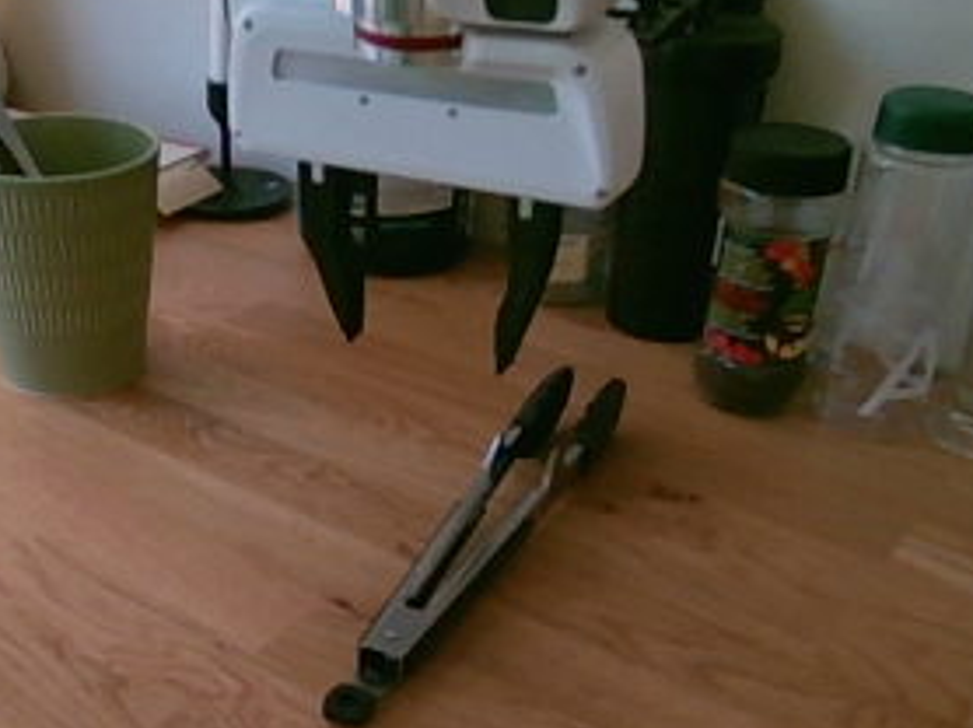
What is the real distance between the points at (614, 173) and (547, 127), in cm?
3.5
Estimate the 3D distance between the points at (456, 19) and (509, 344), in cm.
16.0
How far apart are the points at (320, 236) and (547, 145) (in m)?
0.138
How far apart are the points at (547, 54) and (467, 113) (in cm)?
5.2
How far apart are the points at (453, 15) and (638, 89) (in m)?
0.088
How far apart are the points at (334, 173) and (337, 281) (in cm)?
5.7
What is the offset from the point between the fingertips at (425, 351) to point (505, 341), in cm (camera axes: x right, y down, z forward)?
3.5, -0.1, -4.1
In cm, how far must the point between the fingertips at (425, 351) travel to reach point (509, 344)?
5.5
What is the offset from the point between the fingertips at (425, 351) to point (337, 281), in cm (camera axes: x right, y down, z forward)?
-4.5, -3.5, -0.5
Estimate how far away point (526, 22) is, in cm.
55.4
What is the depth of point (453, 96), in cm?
60.6
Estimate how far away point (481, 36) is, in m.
0.572
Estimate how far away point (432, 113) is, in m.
0.613
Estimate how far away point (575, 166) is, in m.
0.589
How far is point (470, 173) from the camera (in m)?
0.617
